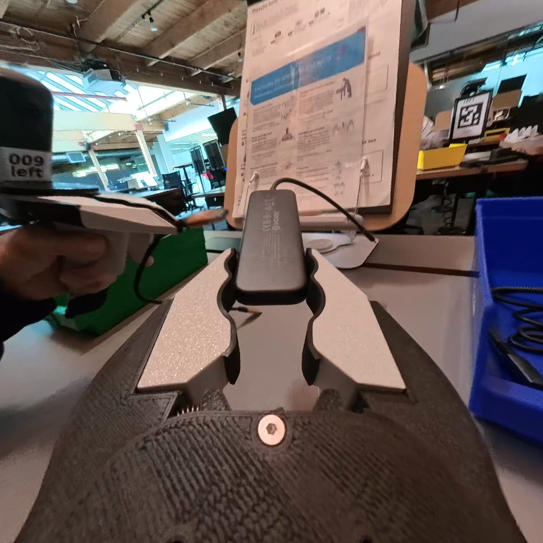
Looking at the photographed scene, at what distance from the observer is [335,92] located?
0.363m

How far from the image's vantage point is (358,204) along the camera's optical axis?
1.117ft

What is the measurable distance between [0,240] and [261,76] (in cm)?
47.5

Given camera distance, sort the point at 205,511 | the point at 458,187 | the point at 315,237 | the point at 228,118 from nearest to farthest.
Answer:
the point at 205,511
the point at 315,237
the point at 458,187
the point at 228,118

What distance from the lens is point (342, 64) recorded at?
14.11 inches

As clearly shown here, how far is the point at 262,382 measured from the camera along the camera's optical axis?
23.1 cm

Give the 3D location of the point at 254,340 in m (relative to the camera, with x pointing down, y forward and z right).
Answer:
(0.087, 0.287, -0.022)

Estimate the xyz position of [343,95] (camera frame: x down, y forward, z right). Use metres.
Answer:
(-0.276, 0.357, 0.113)

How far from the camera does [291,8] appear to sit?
421 mm

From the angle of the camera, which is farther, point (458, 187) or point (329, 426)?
point (458, 187)

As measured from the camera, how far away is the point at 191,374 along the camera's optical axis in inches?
2.54

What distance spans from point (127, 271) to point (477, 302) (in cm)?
45.2

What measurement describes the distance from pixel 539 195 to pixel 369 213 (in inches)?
66.30

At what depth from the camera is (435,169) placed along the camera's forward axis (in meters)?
1.350

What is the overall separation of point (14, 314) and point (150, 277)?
0.201 metres

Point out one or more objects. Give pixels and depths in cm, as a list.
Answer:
- flat black USB hub (270, 235): 14.6 cm
- plug (205, 218): 16.2 cm
- green bin (164, 264): 43.6 cm
- document stand (323, 117): 37.3 cm

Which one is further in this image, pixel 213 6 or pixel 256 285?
pixel 213 6

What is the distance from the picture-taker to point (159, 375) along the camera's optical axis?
0.064 meters
